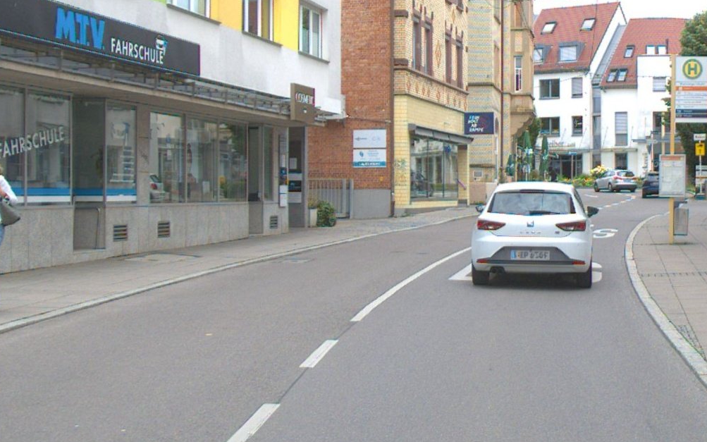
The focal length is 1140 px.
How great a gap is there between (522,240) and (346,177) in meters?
25.1

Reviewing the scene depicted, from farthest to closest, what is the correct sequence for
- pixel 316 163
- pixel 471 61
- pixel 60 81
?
1. pixel 471 61
2. pixel 316 163
3. pixel 60 81

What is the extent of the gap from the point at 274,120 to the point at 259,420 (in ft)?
64.2

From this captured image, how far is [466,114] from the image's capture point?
47.9 metres

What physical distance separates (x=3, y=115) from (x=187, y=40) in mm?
3698

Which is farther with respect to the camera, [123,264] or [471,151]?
[471,151]

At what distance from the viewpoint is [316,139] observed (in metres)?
40.6

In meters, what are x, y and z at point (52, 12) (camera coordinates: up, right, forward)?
(2.83, -4.24, 16.64)

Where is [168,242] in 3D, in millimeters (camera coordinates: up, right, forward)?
(-379, -3557, 22692)

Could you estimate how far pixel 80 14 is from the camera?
1737 centimetres

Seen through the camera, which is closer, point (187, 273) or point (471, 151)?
point (187, 273)

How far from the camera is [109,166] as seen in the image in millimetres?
20557

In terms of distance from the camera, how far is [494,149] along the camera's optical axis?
55053 mm

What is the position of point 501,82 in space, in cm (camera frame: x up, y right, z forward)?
(681, 761, 5821)

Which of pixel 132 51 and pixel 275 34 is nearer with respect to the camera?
pixel 132 51

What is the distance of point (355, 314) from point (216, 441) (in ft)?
19.7

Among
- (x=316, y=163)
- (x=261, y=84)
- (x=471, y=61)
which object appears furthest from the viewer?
(x=471, y=61)

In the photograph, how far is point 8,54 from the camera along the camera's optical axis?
17583mm

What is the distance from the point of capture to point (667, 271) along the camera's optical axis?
17762 millimetres

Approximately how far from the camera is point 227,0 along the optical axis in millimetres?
25113

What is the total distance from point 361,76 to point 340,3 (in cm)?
732

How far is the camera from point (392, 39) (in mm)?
39669

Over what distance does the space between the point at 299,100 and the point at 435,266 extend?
324 inches
